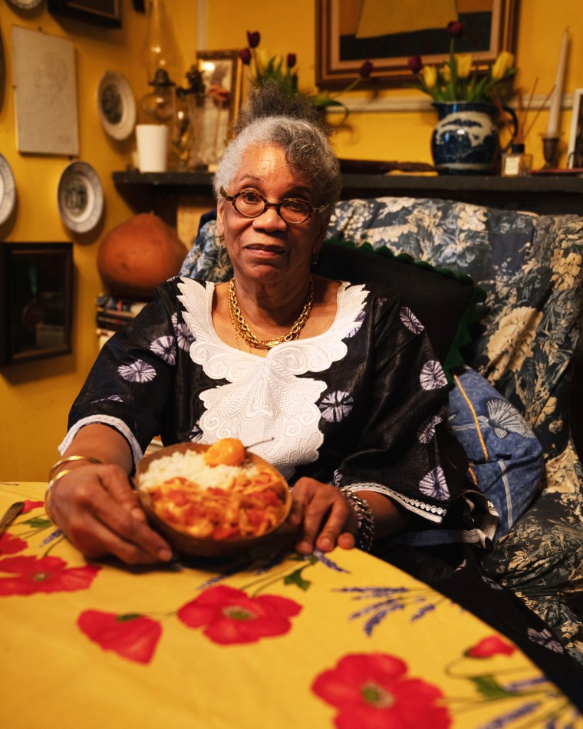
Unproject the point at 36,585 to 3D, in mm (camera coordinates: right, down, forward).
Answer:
(-299, 259, 804)

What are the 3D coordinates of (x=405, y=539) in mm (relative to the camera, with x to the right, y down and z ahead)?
(221, 338, 1329)

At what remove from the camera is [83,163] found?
2938 millimetres

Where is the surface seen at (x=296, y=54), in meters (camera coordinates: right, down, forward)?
(0.02, -1.36, 3.00)

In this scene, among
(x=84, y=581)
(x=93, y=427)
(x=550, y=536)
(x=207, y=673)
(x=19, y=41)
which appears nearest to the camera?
(x=207, y=673)

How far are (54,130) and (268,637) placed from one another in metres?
2.59

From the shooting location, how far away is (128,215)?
10.7ft

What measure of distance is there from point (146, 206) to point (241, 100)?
2.28 feet

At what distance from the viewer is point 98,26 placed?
2936 mm

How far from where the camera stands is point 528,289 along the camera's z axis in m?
1.83

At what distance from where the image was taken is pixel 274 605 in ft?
2.56

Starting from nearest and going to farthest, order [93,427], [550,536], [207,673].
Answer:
[207,673], [93,427], [550,536]

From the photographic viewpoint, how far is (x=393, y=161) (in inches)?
107

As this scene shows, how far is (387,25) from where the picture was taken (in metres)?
2.71

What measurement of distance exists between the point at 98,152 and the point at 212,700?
2.83 m

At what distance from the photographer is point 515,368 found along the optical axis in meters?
1.85

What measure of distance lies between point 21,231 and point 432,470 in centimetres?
207

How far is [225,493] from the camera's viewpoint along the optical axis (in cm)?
86

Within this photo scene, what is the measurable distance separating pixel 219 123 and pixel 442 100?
1041 mm

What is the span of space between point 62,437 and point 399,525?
82.9 inches

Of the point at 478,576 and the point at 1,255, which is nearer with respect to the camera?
the point at 478,576

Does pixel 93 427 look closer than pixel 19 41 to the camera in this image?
Yes

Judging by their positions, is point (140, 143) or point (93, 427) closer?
point (93, 427)
